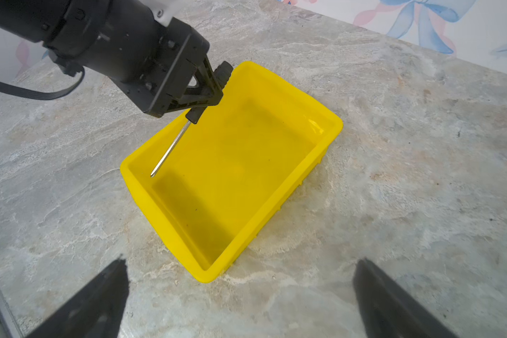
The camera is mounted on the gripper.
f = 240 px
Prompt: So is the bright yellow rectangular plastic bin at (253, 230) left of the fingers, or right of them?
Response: Easy: right.

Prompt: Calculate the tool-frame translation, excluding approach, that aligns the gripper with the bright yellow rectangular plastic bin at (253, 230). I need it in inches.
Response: Go 0.5 in right and 4.3 in down.

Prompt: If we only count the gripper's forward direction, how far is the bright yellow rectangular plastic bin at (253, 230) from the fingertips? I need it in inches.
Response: 4.7 in forward.

